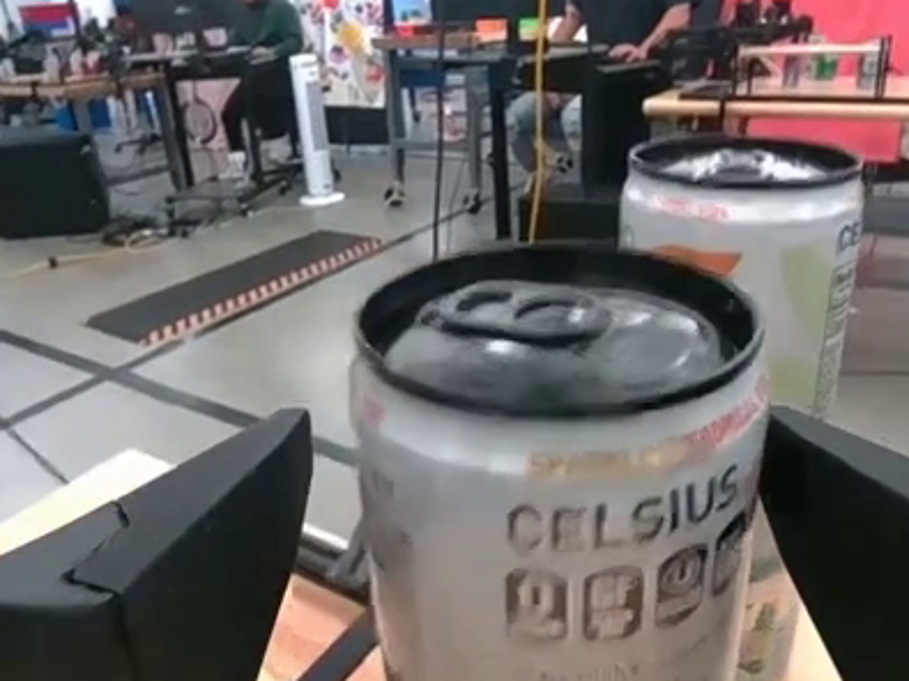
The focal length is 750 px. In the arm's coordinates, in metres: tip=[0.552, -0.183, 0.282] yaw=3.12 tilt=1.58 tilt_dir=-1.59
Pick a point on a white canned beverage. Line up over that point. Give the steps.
White canned beverage: pixel (560, 396)
Where the gripper would land: (541, 433)
Error right in the image ≈ 0.001 m
Error up in the image ≈ -0.024 m (measured in the arm's xy plane; from this camera angle, the point appears above the landing spot)
Image right, in the arm's axes = (cos(yaw), sin(yaw)) = (cos(3.12), sin(3.12)) = (-1.000, 0.022)
Image up, in the arm's axes = (-sin(yaw), cos(yaw)) = (-0.022, -1.000)
Move = error right × image right + error up × image up = 0.001 × (-1.000, 0.022) + (-0.024) × (-0.022, -1.000) = (0.000, 0.024) m
New position = tip + move = (0.552, -0.183) + (0.000, 0.024) = (0.552, -0.159) m
Length of the move = √(0.000² + 0.024²) = 0.024 m
Lined up before the move (within 0.02 m)? 0.024 ≥ 0.02, so no
